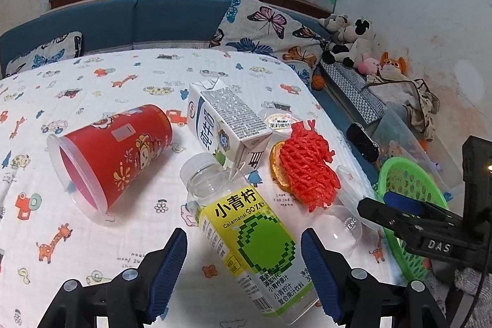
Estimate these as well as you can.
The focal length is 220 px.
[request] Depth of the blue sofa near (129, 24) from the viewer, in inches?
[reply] Maybe 32.2 in.
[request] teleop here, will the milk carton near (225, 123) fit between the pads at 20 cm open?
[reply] Yes.
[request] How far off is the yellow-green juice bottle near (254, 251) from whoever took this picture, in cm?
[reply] I'd say 15.3 cm.
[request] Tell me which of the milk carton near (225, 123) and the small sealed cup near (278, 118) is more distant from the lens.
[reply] The small sealed cup is the farther one.
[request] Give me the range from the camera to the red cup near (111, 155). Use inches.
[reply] 5.8 in or so.
